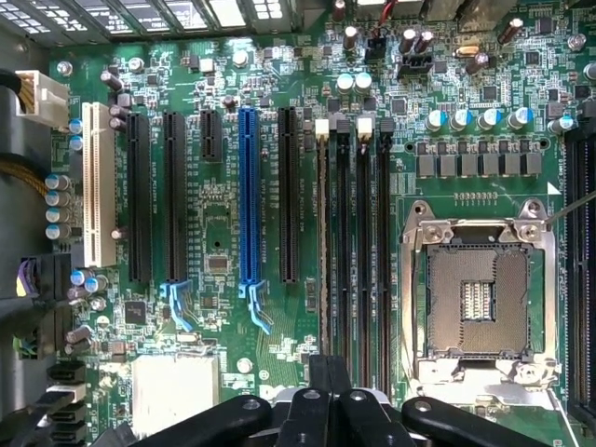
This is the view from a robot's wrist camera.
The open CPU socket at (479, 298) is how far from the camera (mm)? 187 millimetres
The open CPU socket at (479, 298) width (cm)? 7.7 centimetres
